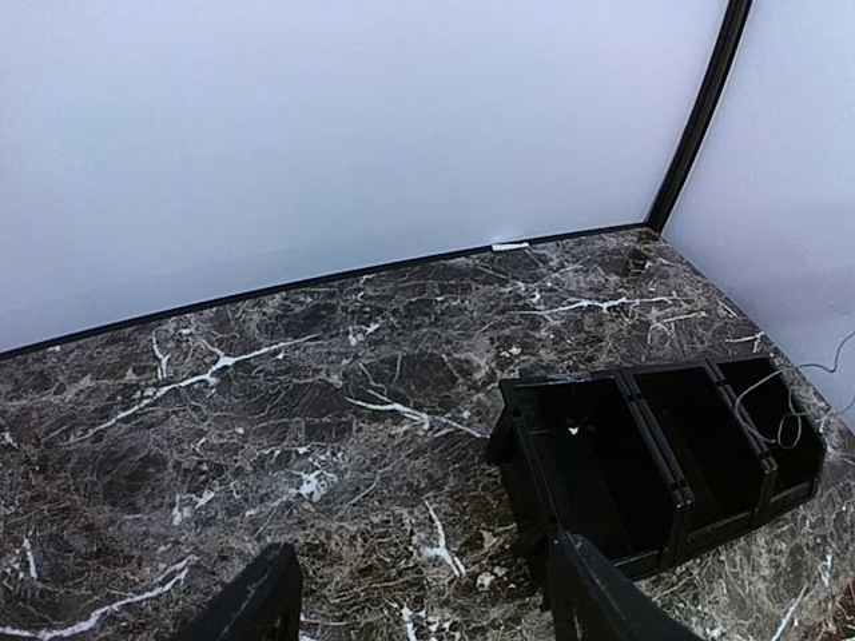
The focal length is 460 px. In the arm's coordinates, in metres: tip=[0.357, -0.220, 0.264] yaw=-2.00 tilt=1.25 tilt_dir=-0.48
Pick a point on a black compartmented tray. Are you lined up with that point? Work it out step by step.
Black compartmented tray: at (636, 460)
Going straight down, the gripper lands: below the image
Offset right in the image ≈ 0.209 m
Offset up in the image ≈ 0.143 m
Image right, in the arm's axes = (cos(yaw), sin(yaw)) = (cos(-2.00), sin(-2.00)) = (-0.416, -0.909)
Image up, in the arm's axes = (-sin(yaw), cos(yaw)) = (0.909, -0.416)
Move = offset right · image right + offset up · image up = 0.209 · (-0.416, -0.909) + 0.143 · (0.909, -0.416) = (0.043, -0.249) m
Target = tip + move = (0.357, -0.220) + (0.043, -0.249) = (0.400, -0.469) m
Distance to move = √(0.043² + (-0.249)²) = 0.253 m
Lined up (within 0.02 m)? 0.253 ≥ 0.02, so no
